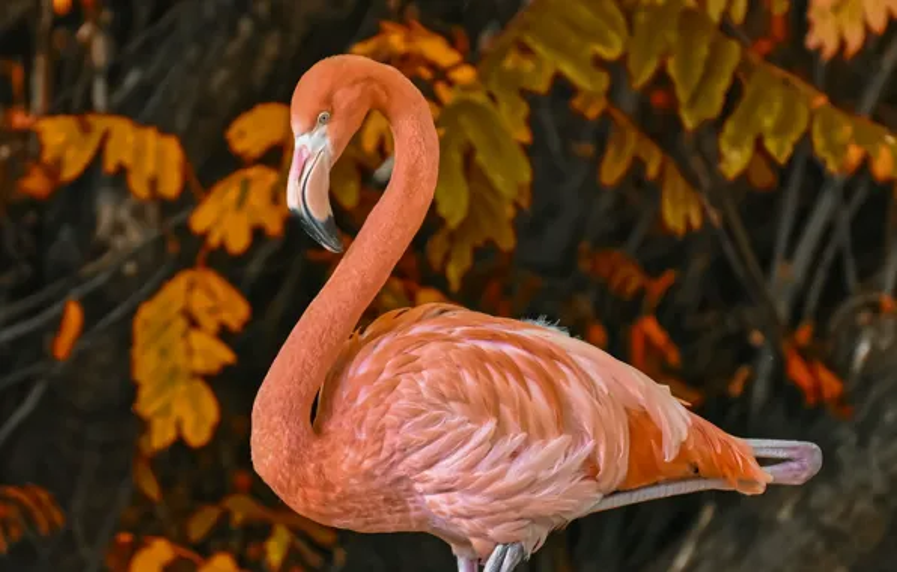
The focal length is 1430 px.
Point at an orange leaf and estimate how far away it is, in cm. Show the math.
Pixel: (182, 355)
Edges: (163, 447), (202, 268)
Apparent size = √((202 - 163)² + (447 - 268)²) = 183 px
Actual size ≈ 20.0 cm
Distance from the camera = focal length × actual size / apparent size = 1430 × 20.0 / 183 = 156.3 cm
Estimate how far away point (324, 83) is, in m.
1.167
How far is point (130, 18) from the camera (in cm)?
155.9
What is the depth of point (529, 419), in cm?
119.9
